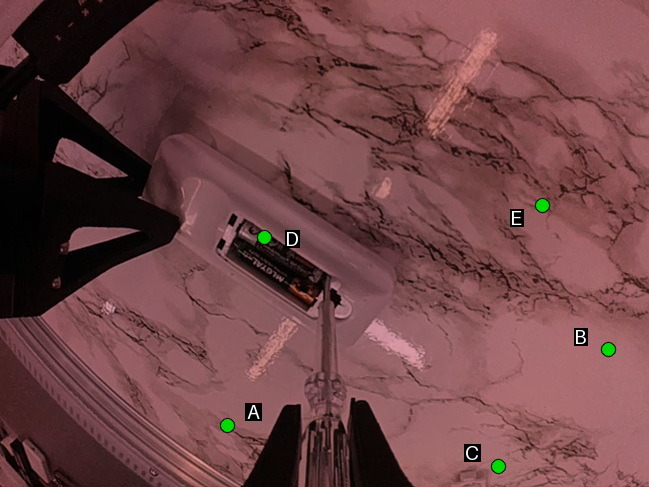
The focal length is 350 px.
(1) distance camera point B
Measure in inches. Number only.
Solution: 5.5
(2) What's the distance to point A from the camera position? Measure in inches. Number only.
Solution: 8.8
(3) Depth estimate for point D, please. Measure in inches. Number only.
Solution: 5.9
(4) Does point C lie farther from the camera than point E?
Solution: yes
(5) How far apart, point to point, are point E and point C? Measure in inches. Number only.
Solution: 6.8
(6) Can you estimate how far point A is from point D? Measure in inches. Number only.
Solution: 6.3
